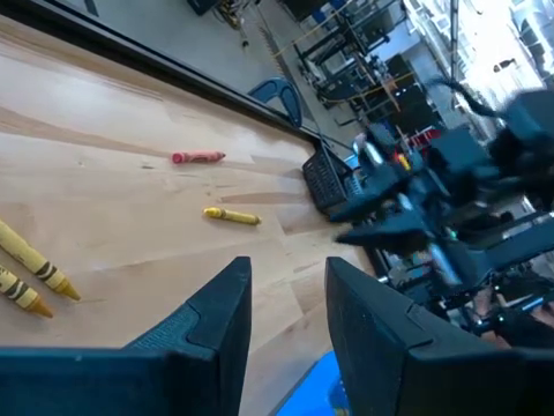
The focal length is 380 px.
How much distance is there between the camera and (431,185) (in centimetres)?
36.7

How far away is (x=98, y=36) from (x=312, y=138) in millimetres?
533

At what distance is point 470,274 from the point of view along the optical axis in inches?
12.85

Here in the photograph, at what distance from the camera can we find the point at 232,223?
37.2 cm

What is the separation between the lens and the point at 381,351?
0.070 meters

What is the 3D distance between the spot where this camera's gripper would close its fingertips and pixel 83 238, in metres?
0.161

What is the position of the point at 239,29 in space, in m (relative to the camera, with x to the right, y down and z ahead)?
(-0.447, -2.109, 4.407)

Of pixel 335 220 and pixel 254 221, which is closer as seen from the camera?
pixel 335 220

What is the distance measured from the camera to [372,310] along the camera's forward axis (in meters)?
0.073

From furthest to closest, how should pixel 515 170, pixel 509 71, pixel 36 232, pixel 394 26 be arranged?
1. pixel 394 26
2. pixel 509 71
3. pixel 515 170
4. pixel 36 232

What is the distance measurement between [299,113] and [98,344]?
1.820 feet

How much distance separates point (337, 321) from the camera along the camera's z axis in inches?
3.61

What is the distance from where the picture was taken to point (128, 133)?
0.297 m

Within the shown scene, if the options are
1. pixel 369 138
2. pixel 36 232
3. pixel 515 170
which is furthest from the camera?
pixel 369 138

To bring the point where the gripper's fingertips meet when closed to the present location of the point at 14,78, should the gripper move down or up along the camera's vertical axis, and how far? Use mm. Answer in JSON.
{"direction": "up", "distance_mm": 102}

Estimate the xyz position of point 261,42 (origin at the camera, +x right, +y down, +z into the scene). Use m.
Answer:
(-0.211, -2.199, 4.965)

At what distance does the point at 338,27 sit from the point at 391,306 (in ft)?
17.556

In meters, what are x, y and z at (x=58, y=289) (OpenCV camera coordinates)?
(-0.112, 0.042, 0.185)

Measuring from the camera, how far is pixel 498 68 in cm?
410.1

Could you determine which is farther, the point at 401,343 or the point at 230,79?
the point at 230,79

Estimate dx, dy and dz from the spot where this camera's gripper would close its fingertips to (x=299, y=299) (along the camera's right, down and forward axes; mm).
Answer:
(20, 82, 308)

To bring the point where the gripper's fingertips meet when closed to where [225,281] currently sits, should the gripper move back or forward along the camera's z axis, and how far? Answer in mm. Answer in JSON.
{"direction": "back", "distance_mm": 24}

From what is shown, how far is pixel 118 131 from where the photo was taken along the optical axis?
0.948 feet

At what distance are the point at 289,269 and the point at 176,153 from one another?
184mm

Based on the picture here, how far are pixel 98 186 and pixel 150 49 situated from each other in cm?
17.9

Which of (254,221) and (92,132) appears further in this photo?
(254,221)

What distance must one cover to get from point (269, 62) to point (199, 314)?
203.45 inches
